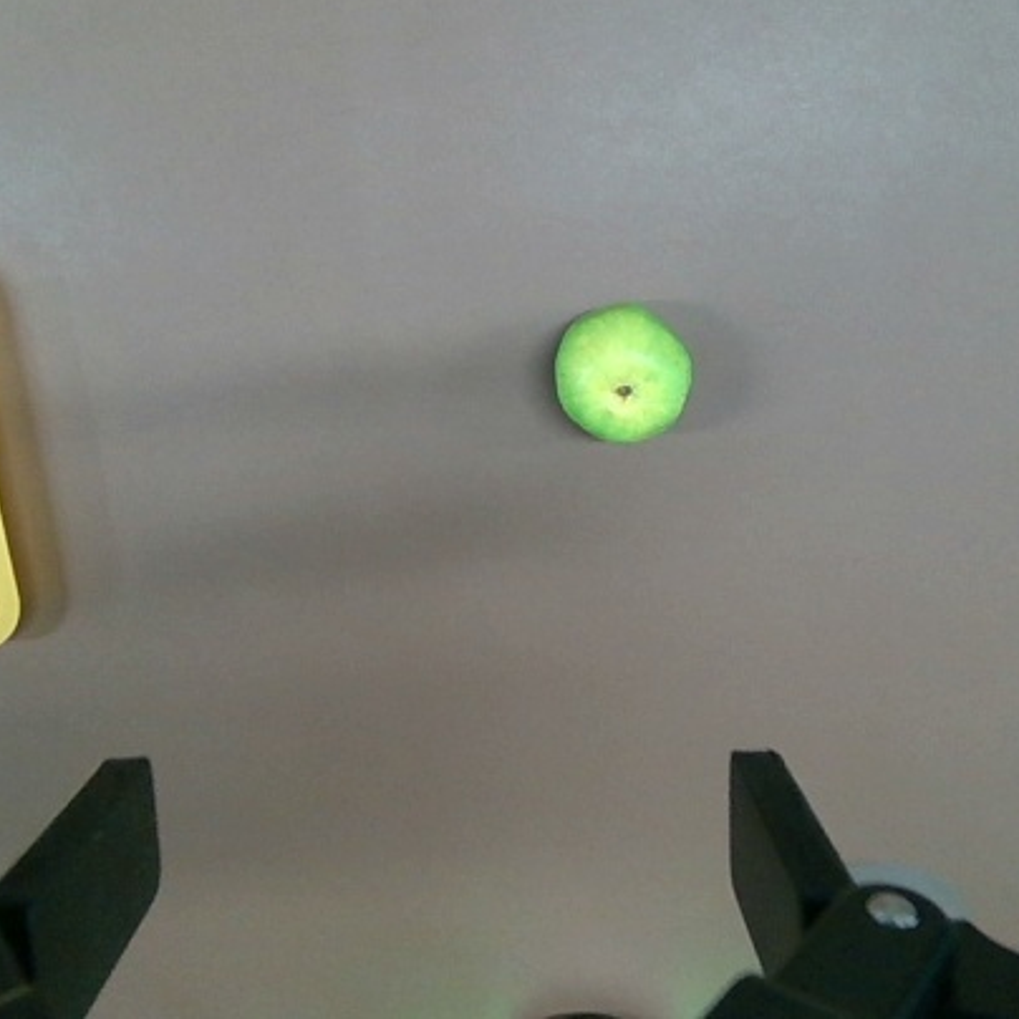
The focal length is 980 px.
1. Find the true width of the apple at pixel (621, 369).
7.3cm
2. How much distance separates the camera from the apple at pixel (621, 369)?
53.2cm
